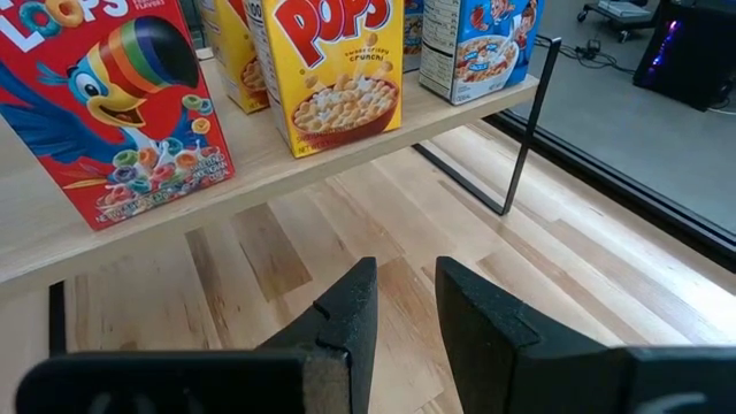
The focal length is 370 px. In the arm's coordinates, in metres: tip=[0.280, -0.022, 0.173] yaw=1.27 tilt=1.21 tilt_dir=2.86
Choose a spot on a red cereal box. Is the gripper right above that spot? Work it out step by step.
Red cereal box: at (106, 104)
Spot straight below the gripper: below the image
Gap right in the image: about -0.121 m
Gap up in the image: about 0.072 m
Image right, in the arm's axes = (cos(yaw), sin(yaw)) = (cos(1.27), sin(1.27)) = (0.296, 0.955)
Image up, in the arm's axes = (-sin(yaw), cos(yaw)) = (-0.955, 0.296)
Move = gap right * image right + gap up * image up = -0.121 * (0.296, 0.955) + 0.072 * (-0.955, 0.296) = (-0.105, -0.094) m
Target = tip + move = (0.280, -0.022) + (-0.105, -0.094) = (0.175, -0.116) m
Distance to move = sqrt((-0.105)^2 + (-0.094)^2) = 0.141 m
Lined up (within 0.02 m)? 0.141 >= 0.02, so no
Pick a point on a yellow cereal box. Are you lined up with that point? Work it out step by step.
Yellow cereal box: at (328, 40)
Spot straight below the gripper: below the image
Gap right in the image: about -0.033 m
Gap up in the image: about 0.125 m
Image right, in the arm's axes = (cos(yaw), sin(yaw)) = (cos(1.27), sin(1.27)) = (0.296, 0.955)
Image up, in the arm's axes = (-sin(yaw), cos(yaw)) = (-0.955, 0.296)
Move = gap right * image right + gap up * image up = -0.033 * (0.296, 0.955) + 0.125 * (-0.955, 0.296) = (-0.129, 0.005) m
Target = tip + move = (0.280, -0.022) + (-0.129, 0.005) = (0.151, -0.017) m
Distance to move = sqrt((-0.129)^2 + 0.005^2) = 0.129 m
Lined up (within 0.02 m)? 0.129 >= 0.02, so no
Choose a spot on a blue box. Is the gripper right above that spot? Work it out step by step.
Blue box: at (478, 32)
Spot straight below the gripper: below the image
Gap right in the image: about 0.054 m
Gap up in the image: about 0.179 m
Image right, in the arm's axes = (cos(yaw), sin(yaw)) = (cos(1.27), sin(1.27)) = (0.296, 0.955)
Image up, in the arm's axes = (-sin(yaw), cos(yaw)) = (-0.955, 0.296)
Move = gap right * image right + gap up * image up = 0.054 * (0.296, 0.955) + 0.179 * (-0.955, 0.296) = (-0.155, 0.105) m
Target = tip + move = (0.280, -0.022) + (-0.155, 0.105) = (0.125, 0.083) m
Distance to move = sqrt((-0.155)^2 + 0.105^2) = 0.187 m
Lined up (within 0.02 m)? 0.187 >= 0.02, so no
